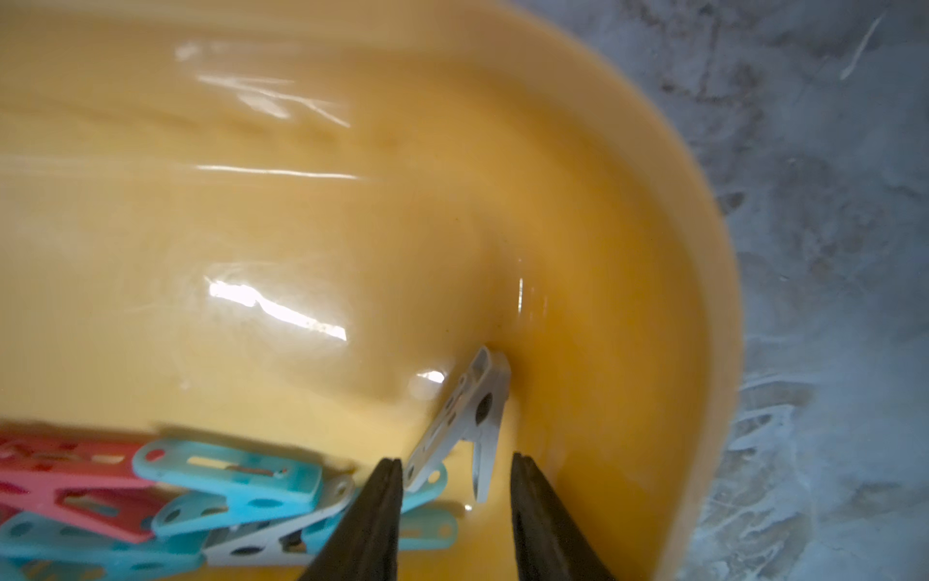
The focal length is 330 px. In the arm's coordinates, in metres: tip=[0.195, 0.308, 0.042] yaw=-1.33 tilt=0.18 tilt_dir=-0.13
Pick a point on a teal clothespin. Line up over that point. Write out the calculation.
Teal clothespin: pixel (249, 487)
Where the gripper would land: (457, 439)
Gap right in the picture: about -0.068 m
Gap up in the picture: about -0.014 m
Picture right, in the arm's axes = (cos(yaw), sin(yaw)) = (cos(-1.33), sin(-1.33)) = (0.238, -0.971)
Picture up, in the arm's axes = (-sin(yaw), cos(yaw)) = (0.971, 0.238)
Move = gap right * picture right + gap up * picture up = -0.068 * (0.238, -0.971) + (-0.014) * (0.971, 0.238) = (-0.030, 0.063) m
Goal = tip + move = (0.195, 0.308) + (-0.030, 0.063) = (0.165, 0.371) m
Distance to move = sqrt((-0.030)^2 + 0.063^2) = 0.070 m
Lined up to begin with (within 0.02 m)? 0.070 >= 0.02, so no
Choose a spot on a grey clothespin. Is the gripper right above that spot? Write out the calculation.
Grey clothespin: pixel (469, 418)
Where the gripper would land: (457, 439)
Gap right in the picture: about 0.004 m
Gap up in the picture: about 0.008 m
Picture right, in the arm's axes = (cos(yaw), sin(yaw)) = (cos(-1.33), sin(-1.33)) = (0.238, -0.971)
Picture up, in the arm's axes = (-sin(yaw), cos(yaw)) = (0.971, 0.238)
Move = gap right * picture right + gap up * picture up = 0.004 * (0.238, -0.971) + 0.008 * (0.971, 0.238) = (0.009, -0.002) m
Goal = tip + move = (0.195, 0.308) + (0.009, -0.002) = (0.204, 0.306) m
Distance to move = sqrt(0.009^2 + (-0.002)^2) = 0.009 m
Lined up (within 0.02 m)? 0.009 < 0.02, so yes
